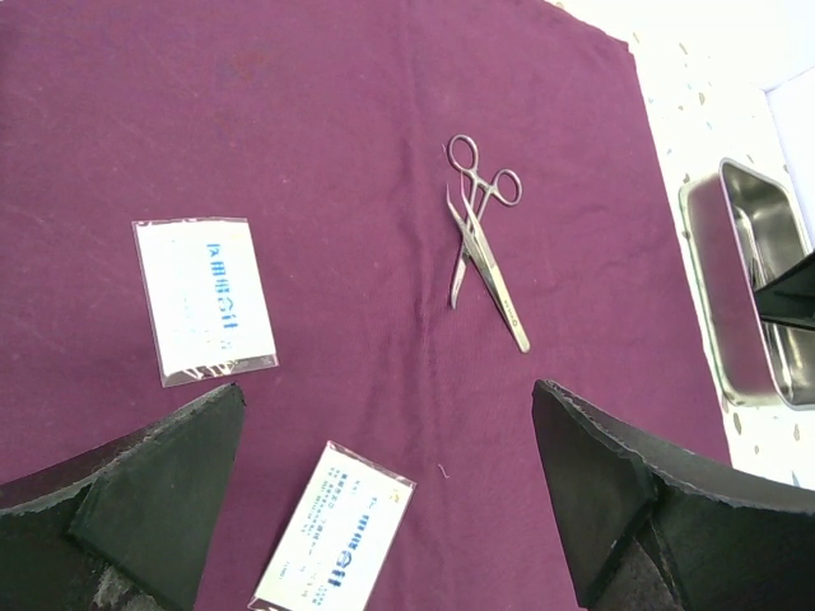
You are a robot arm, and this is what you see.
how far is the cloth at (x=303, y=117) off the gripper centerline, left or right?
Left 5.1cm
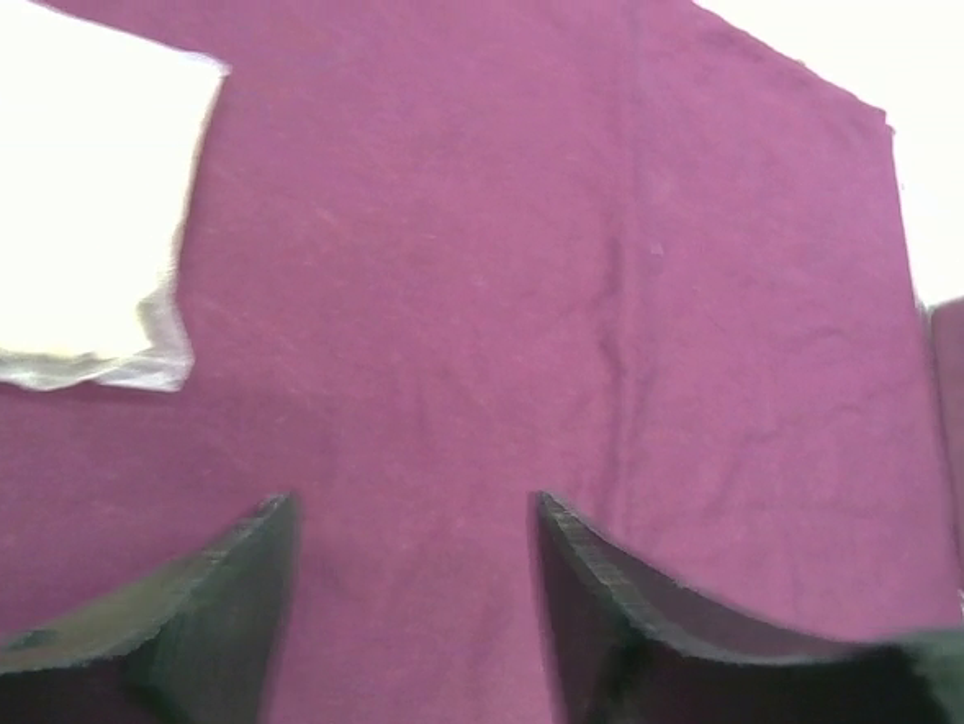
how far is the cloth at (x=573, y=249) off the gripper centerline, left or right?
Right 6.8cm
